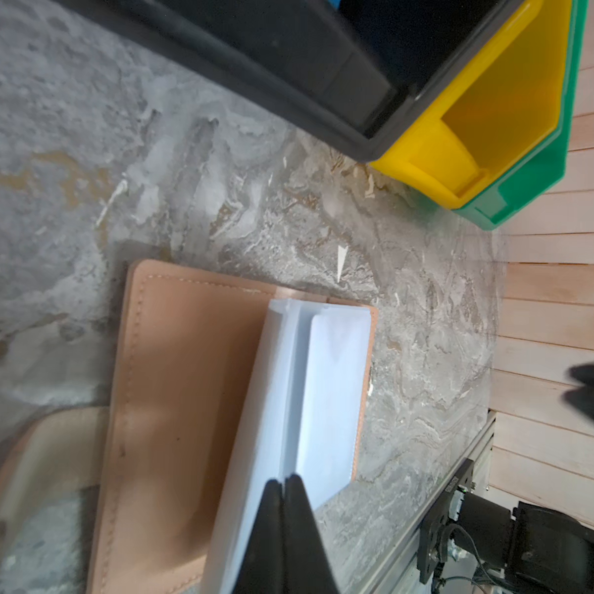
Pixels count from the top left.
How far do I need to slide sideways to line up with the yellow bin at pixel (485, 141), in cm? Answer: Roughly 12.6 cm to the right.
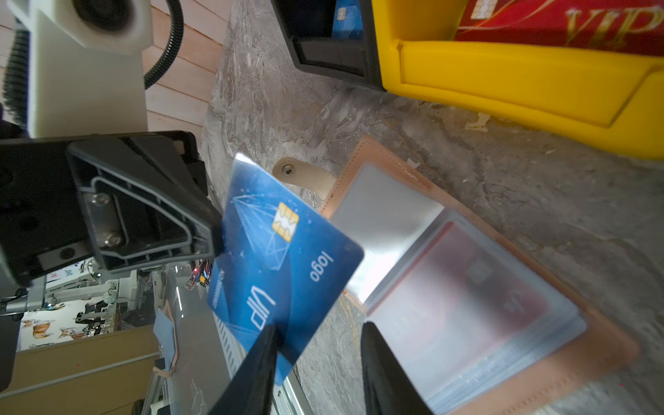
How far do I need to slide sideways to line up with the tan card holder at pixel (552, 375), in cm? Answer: Roughly 10.8 cm to the right.
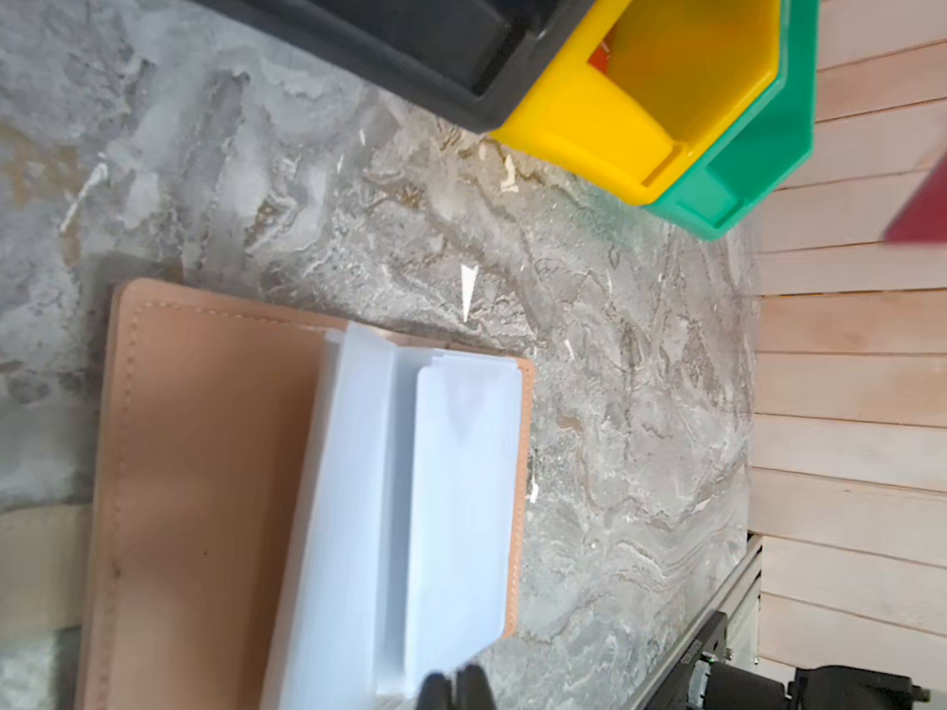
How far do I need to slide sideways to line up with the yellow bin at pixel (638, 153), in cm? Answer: Roughly 7.1 cm to the right.
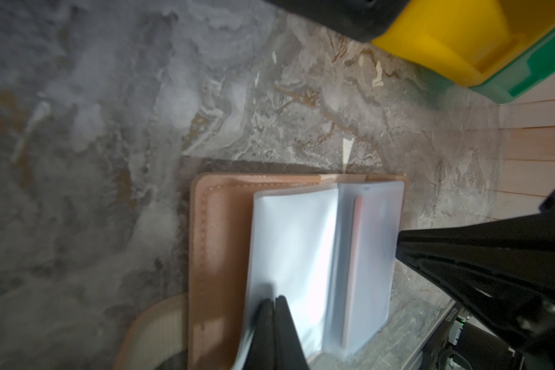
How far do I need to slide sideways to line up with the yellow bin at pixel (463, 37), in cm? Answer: Roughly 8.4 cm to the right.
